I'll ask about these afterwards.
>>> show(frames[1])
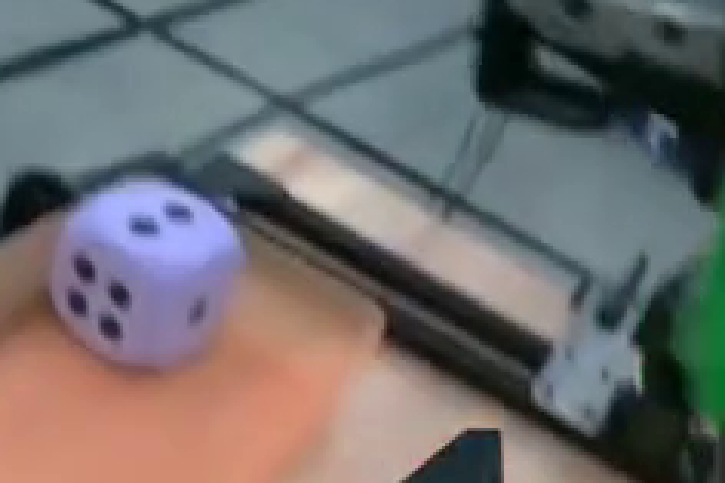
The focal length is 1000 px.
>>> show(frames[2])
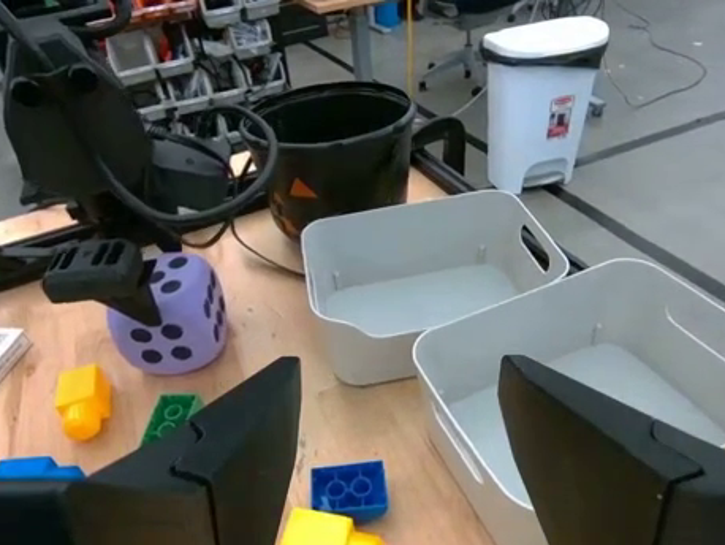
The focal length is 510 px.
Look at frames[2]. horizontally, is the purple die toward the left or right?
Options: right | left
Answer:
left
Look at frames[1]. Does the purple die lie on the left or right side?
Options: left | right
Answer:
left
